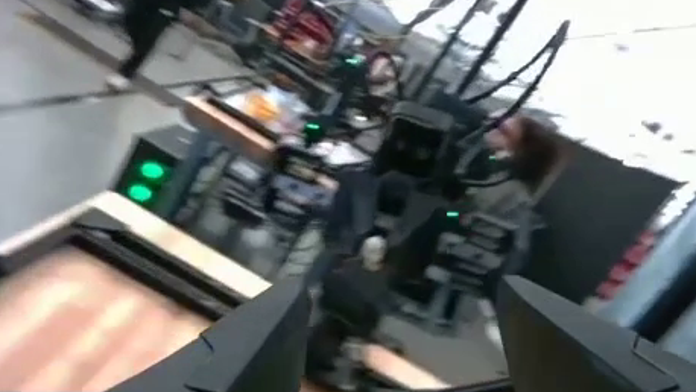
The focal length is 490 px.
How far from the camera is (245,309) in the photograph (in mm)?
85

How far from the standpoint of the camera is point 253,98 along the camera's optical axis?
6.746 ft

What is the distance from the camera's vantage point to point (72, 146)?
2.804 meters

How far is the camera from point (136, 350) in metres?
0.549

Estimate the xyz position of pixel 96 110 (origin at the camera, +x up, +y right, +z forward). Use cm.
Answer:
(57.9, -170.2, 339.7)

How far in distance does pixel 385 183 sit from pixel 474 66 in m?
1.439

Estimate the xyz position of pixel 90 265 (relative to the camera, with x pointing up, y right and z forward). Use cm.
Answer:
(-8.9, -32.9, 63.3)

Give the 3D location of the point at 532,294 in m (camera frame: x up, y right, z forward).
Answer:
(-0.019, 0.035, 0.092)

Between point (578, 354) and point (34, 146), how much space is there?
300.4 cm

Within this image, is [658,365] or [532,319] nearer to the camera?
[658,365]

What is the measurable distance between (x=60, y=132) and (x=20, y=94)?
0.400m

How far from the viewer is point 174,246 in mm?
753

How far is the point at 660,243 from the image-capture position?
2.679 metres

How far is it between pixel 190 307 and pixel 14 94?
2.932 meters

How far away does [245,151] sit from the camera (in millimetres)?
1633

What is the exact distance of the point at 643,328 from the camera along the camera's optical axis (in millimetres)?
648

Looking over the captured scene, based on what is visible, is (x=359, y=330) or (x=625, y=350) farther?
(x=359, y=330)

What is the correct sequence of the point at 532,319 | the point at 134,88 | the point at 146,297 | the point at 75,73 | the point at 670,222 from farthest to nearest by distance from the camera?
1. the point at 134,88
2. the point at 75,73
3. the point at 670,222
4. the point at 146,297
5. the point at 532,319

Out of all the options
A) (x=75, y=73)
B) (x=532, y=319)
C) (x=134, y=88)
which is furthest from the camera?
(x=134, y=88)

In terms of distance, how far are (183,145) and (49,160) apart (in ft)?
2.701

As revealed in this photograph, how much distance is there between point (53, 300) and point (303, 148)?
1275 millimetres

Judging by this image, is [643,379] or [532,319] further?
[532,319]

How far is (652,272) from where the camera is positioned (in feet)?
8.473
